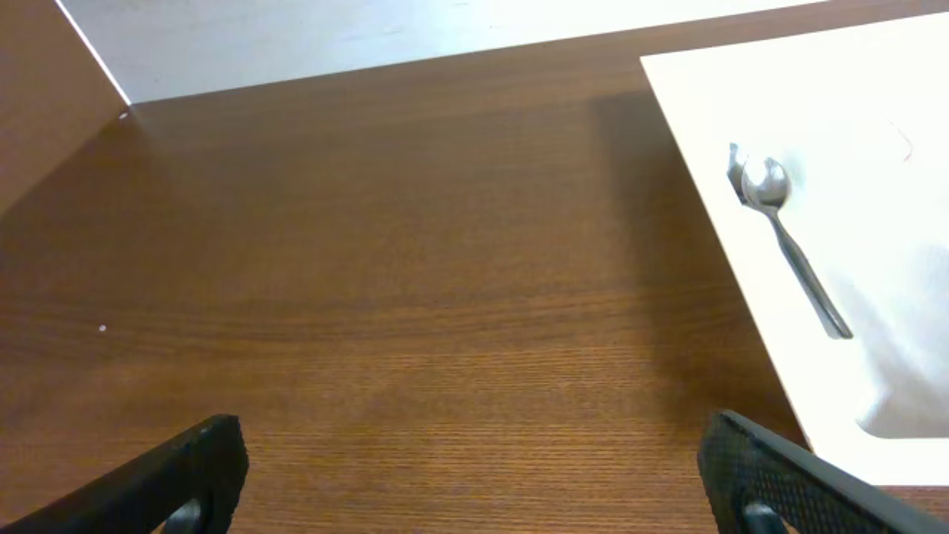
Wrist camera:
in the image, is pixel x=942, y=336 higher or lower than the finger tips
Higher.

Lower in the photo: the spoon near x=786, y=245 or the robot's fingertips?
The robot's fingertips.

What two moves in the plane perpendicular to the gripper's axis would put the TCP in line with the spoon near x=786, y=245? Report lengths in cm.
Right by 18.6 cm / down by 4.1 cm.

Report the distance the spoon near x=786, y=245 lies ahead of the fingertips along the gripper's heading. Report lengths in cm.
19.2 cm.

